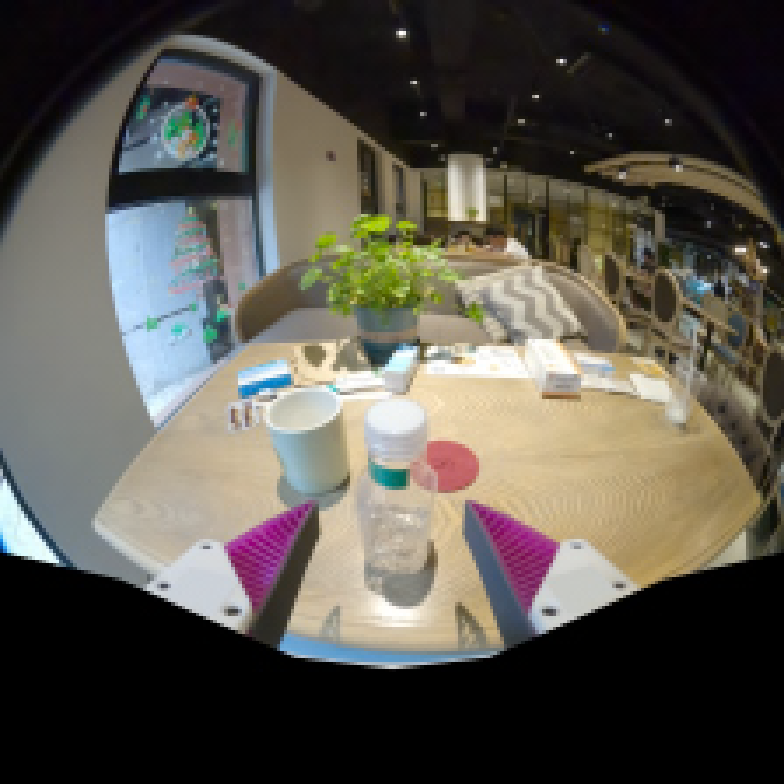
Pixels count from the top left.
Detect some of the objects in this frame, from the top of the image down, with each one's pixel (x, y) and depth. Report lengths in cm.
white pendant lamp: [467, 197], 428.9 cm
potted green plant: [386, 281], 54.0 cm
wooden chair: [617, 288], 219.6 cm
beige sofa: [274, 309], 146.7 cm
gray zigzag pillow: [530, 309], 123.6 cm
white paper sheet: [446, 362], 62.2 cm
white tissue box: [551, 365], 48.9 cm
blue and white box: [400, 369], 51.0 cm
blue and white box: [264, 376], 53.8 cm
white mug: [306, 428], 36.4 cm
red round coaster: [456, 467], 36.5 cm
clear plastic bottle: [397, 488], 19.7 cm

